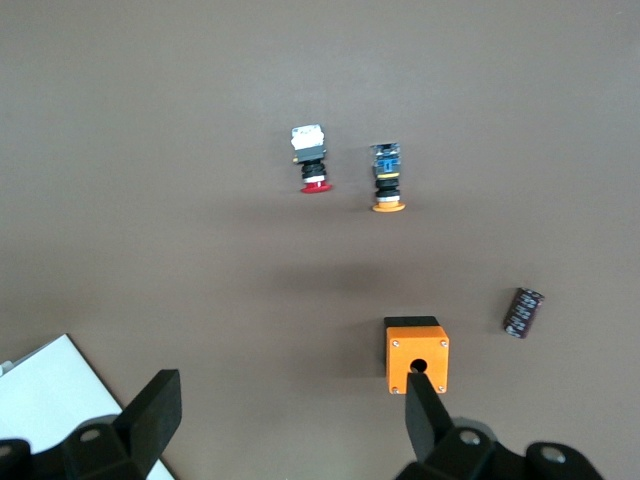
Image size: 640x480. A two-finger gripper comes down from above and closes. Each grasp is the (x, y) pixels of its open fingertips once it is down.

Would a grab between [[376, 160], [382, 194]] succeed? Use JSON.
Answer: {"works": false, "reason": "too_narrow"}

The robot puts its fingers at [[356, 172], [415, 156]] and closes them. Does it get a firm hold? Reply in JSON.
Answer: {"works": true}

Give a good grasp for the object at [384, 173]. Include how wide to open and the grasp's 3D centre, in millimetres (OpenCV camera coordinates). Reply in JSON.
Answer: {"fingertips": [[366, 179], [404, 174]], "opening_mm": 47, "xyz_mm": [77, -80, 478]}

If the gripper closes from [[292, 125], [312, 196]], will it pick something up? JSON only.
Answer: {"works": true}

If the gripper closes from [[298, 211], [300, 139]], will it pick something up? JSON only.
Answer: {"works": false, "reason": "finger_hits_object"}

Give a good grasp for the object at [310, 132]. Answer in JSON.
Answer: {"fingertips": [[287, 162], [333, 155]]}

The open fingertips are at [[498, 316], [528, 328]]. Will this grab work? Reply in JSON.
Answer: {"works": true}

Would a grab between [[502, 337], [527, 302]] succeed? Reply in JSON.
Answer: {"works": false, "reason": "finger_hits_object"}

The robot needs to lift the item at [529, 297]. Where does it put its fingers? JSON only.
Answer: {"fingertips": [[495, 314], [534, 327]]}

